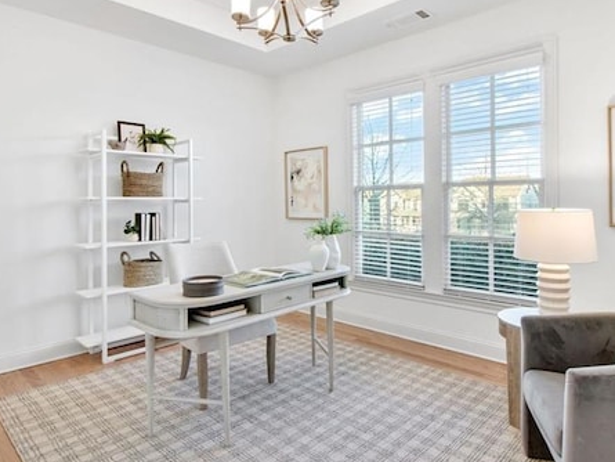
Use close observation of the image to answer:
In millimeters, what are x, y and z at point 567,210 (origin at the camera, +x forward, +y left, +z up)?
(2254, -1406, 110)

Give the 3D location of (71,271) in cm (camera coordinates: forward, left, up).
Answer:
(369, 199, -34)

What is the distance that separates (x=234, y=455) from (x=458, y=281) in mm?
2291

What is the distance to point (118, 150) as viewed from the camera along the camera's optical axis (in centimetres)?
360

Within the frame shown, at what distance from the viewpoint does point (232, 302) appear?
231 centimetres

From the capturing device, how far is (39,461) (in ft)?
7.21

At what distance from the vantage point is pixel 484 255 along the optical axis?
3446 millimetres

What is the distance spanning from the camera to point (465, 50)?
3.42 meters

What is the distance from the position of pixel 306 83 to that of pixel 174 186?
185 centimetres

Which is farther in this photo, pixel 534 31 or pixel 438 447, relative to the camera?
pixel 534 31

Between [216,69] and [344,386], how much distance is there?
136 inches

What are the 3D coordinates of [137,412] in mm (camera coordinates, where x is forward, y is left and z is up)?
(2658, 1022, -1092)

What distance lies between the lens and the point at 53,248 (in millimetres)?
3574

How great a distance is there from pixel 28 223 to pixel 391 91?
3.28 meters

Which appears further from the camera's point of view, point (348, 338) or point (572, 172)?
point (348, 338)

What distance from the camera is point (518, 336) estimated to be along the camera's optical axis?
91.4 inches

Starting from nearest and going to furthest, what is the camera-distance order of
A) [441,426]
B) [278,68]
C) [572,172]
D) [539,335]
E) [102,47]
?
[539,335], [441,426], [572,172], [102,47], [278,68]

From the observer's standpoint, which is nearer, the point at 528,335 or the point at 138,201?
the point at 528,335

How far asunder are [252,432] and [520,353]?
60.2 inches

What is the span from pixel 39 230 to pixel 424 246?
3224 millimetres

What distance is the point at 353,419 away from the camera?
2515 millimetres

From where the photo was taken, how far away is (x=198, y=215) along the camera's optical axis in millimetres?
4500

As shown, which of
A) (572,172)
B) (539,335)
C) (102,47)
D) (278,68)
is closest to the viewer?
(539,335)
